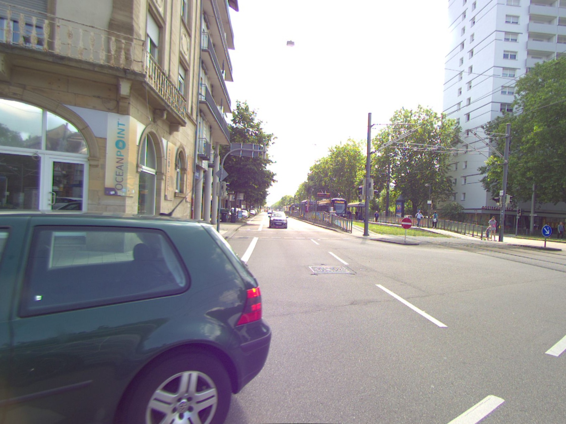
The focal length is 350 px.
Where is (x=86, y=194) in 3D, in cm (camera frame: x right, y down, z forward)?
(-531, -46, 977)

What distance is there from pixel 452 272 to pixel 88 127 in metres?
10.4

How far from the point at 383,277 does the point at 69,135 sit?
8.94 m

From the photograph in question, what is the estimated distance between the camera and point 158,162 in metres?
13.4

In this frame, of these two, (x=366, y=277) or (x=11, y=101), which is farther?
(x=11, y=101)

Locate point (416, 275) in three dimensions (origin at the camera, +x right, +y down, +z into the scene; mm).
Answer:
(3299, 1500, 8434)

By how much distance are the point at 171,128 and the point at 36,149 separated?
17.6 ft

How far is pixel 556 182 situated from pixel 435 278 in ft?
131

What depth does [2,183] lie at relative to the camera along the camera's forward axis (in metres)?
13.5

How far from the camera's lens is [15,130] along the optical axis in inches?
364

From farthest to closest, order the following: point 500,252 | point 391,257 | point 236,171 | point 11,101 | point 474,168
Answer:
point 474,168, point 236,171, point 500,252, point 391,257, point 11,101

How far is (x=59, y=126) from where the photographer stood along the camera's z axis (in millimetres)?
9636

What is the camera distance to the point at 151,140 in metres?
13.0

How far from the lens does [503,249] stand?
1512cm

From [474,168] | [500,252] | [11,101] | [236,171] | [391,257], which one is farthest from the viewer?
[474,168]

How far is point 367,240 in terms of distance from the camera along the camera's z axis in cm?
1781

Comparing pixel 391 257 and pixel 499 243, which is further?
pixel 499 243

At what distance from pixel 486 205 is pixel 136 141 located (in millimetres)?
58030

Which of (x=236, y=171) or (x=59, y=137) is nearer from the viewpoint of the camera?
(x=59, y=137)

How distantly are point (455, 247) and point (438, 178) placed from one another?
168 feet

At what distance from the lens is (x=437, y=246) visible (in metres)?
15.7

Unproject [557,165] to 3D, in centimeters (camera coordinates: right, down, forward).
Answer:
(3065, -495, 3731)

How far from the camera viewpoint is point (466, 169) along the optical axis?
6030 cm
